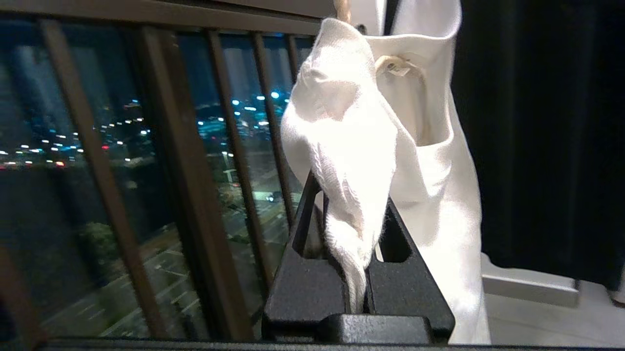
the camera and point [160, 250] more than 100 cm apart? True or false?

false

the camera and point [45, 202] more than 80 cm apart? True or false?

false

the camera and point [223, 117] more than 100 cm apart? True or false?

false

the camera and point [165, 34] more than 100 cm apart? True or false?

false

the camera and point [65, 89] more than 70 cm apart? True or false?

false

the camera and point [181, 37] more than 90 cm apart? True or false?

false

